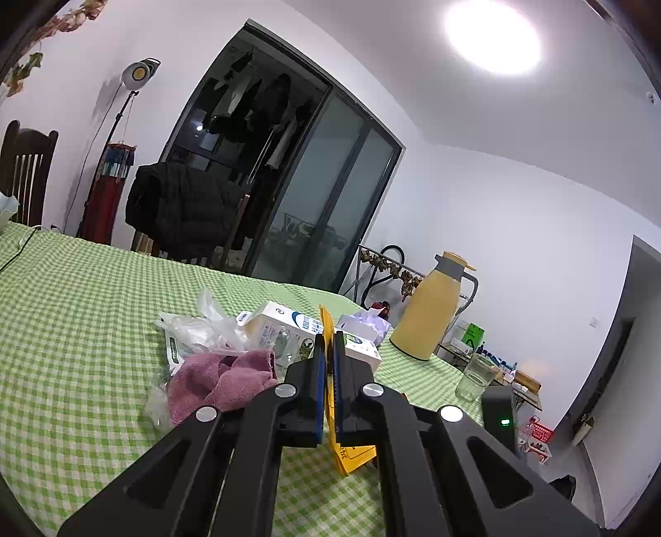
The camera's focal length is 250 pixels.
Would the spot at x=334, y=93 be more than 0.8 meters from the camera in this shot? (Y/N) Y
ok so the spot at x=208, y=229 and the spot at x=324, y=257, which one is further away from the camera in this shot Of the spot at x=208, y=229 and the spot at x=324, y=257, the one farther from the camera is the spot at x=324, y=257.
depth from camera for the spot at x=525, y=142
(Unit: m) Along the camera's viewing axis, the spot at x=525, y=142 is 1.80 meters out.
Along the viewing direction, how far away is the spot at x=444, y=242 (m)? The spot at x=444, y=242 appears at a camera distance of 2.71 meters.
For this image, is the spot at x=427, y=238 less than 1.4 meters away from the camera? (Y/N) N
